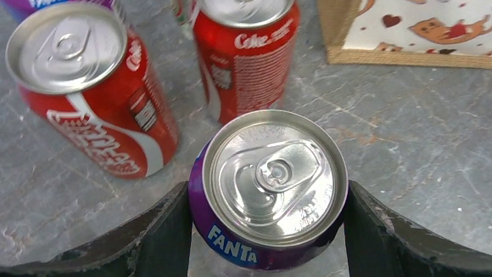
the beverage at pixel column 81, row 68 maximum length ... 0.11 m
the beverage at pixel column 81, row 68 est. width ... 0.06 m
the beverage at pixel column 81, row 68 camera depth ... 0.15 m
